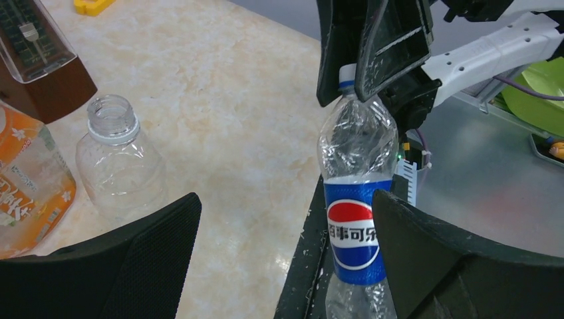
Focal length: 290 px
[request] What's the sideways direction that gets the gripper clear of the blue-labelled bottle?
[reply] Left
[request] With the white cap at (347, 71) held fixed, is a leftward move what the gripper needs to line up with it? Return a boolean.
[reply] False
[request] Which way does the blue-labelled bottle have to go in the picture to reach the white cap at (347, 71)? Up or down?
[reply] Up
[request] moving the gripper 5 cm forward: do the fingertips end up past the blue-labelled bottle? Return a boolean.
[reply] False
